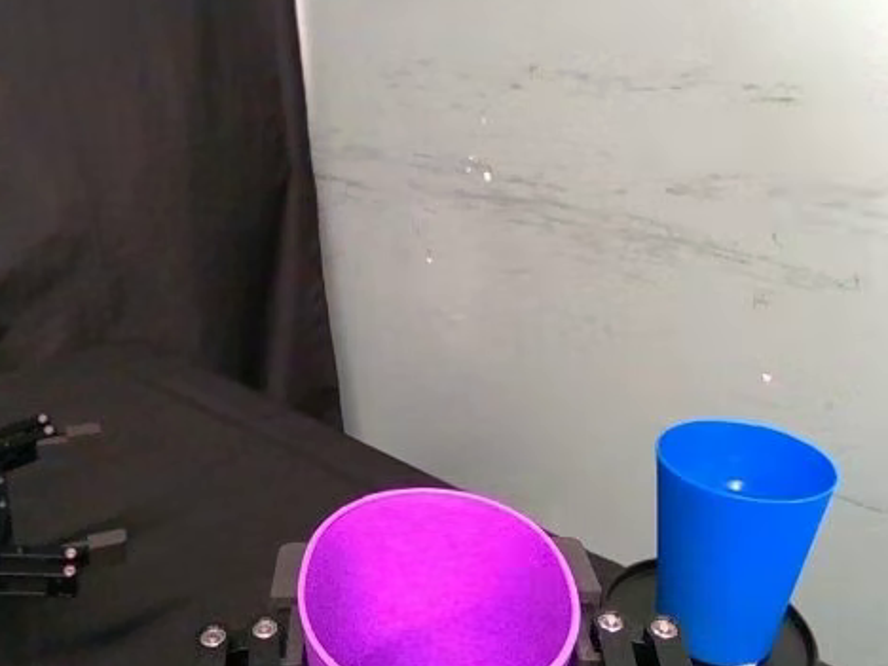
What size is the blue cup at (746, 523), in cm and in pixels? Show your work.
True size ~ 9.3 cm
Edge pixels: (746, 424), (746, 663)
Size in pixels = 663 - 424 = 239 px
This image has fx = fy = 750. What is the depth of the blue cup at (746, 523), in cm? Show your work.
Distance from the camera = focal length * true size / size in pixels = 750 * 9.3 / 239 = 29.2 cm
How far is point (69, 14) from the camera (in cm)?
74.7
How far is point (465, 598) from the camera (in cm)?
16.4
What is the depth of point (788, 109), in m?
0.58
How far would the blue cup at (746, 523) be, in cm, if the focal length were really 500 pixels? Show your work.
Distance from the camera = focal length * true size / size in pixels = 500 * 9.3 / 239 = 19.5 cm
